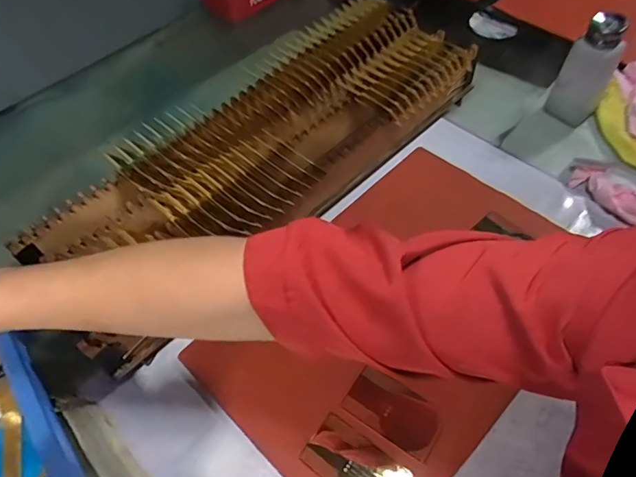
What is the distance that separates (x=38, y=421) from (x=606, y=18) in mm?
689

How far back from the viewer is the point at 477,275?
0.768 ft

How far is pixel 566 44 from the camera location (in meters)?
0.671

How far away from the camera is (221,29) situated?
90.9 cm

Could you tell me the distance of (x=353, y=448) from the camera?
405 mm

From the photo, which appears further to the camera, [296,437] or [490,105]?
[490,105]

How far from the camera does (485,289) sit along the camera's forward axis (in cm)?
23.1

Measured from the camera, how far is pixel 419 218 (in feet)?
2.151

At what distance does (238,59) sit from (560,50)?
599 mm

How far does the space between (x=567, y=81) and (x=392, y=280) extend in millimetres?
490

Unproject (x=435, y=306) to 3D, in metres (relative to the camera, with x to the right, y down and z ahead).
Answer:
(0.060, 0.035, 0.236)

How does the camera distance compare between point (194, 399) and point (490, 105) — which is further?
point (490, 105)

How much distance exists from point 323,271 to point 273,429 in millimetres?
215

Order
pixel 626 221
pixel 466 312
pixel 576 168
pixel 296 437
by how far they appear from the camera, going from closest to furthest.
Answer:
pixel 466 312, pixel 296 437, pixel 626 221, pixel 576 168

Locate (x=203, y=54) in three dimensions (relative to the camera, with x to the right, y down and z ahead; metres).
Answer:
(-0.241, -0.386, 0.977)

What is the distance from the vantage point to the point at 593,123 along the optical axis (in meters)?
0.609

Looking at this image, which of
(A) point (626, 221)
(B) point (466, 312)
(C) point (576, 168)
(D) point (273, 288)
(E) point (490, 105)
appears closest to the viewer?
(B) point (466, 312)

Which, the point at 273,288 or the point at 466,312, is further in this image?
the point at 273,288

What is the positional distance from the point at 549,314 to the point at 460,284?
0.043m

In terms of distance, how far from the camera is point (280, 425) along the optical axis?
410mm

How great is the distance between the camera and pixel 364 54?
595 millimetres

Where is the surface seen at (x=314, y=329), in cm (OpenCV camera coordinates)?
(-0.2, 5.4, 27.3)

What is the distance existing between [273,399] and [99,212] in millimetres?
282
